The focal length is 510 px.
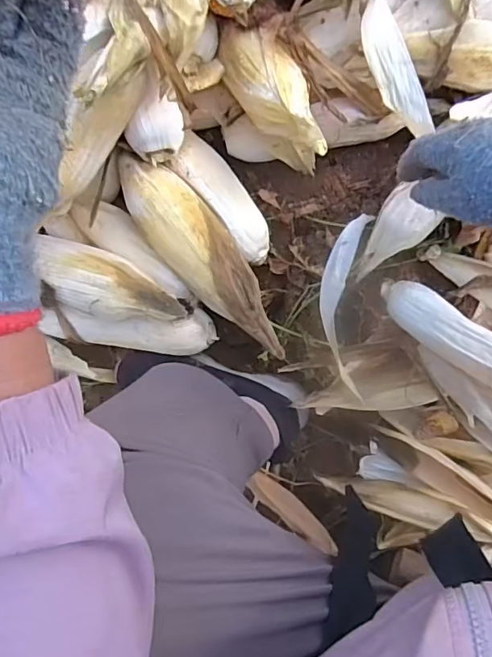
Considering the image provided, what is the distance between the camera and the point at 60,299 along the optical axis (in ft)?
2.02

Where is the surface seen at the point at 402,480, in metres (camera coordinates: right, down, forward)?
(0.199, 0.192, 0.649)

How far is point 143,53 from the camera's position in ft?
1.51

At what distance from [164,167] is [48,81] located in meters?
0.40

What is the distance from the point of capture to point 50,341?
2.123ft

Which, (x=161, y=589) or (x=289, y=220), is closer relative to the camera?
(x=161, y=589)

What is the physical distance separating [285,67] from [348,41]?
0.09m

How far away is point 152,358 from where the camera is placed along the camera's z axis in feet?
2.12

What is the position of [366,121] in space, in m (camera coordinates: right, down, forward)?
(0.137, -0.236, 0.568)

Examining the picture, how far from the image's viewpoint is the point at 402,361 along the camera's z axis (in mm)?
621

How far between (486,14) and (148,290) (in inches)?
18.84

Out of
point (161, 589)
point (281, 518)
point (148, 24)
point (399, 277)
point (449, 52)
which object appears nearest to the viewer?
point (161, 589)

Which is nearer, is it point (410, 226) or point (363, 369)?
point (410, 226)

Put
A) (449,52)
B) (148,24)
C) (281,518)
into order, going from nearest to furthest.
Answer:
1. (148,24)
2. (449,52)
3. (281,518)

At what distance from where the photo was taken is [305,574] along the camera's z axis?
1.174 feet

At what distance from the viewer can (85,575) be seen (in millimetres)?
194

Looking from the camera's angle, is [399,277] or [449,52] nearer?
[449,52]

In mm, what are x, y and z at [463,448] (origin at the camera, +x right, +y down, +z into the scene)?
(268, 147, 627)

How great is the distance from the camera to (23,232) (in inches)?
6.45

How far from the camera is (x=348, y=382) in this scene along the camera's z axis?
62.6 centimetres

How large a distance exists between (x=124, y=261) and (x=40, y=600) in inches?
17.97

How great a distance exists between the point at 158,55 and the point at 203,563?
16.82 inches

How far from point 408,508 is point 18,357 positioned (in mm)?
590
